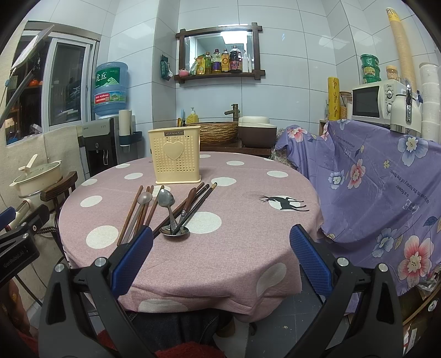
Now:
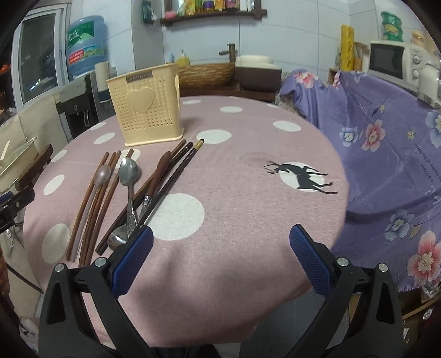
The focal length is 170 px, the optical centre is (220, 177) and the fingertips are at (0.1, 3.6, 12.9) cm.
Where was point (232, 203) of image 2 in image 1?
[238, 217]
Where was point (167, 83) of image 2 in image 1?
[194, 141]
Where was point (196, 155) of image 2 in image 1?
[212, 192]
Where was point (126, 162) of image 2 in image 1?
[164, 191]
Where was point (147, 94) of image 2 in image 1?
[179, 147]
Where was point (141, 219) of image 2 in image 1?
[180, 223]
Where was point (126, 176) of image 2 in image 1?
[165, 200]
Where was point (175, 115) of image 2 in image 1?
[197, 165]
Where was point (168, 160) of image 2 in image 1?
[194, 193]
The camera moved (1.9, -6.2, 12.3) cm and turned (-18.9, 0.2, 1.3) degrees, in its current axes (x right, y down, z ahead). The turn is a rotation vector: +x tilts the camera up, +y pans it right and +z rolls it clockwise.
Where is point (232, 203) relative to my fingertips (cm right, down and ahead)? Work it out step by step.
Same point in image 1: (238, 217)
Lens distortion: small
Without the rotation = (238, 217) rotated by (18.9, -0.2, -1.3) degrees = (237, 160)
Shift in y = 160 - 203 = -43 px
Pixels from centre = 160 - 177 = -17 px
Depth = (focal length * move down - pixels from centre * move ahead) / shift = (170 * (-6.2) - (-17) * 12.3) / (-43) = (-1054 - (-209.1)) / (-43) = -844.9 / (-43) = 19.6 cm
Right of the camera = (x - centre x) * depth / focal length = (232 - 220) * 19.6 / 170 = 1.4 cm
Down from the camera = (y - centre y) * depth / focal length = (203 - 177) * 19.6 / 170 = 3.0 cm
Offset = (right, down, depth) - fingertips = (1.4, 3.0, 19.6) - (0.1, 3.6, 12.9) = (1.3, -0.6, 6.7) cm
Between the fingers? no
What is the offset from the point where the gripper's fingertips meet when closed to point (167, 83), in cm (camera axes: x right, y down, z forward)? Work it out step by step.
Same point in image 1: (194, 141)
Lens distortion: too large to triangulate
Estimated depth ≈ 25.7 cm
Right of the camera ≈ -9.4 cm
Down from the camera ≈ -16.8 cm
Offset = (right, down, depth) - fingertips = (-9.4, -16.8, 25.7) - (0.1, 3.6, 12.9) = (-9.5, -20.4, 12.8) cm
Between the fingers? no
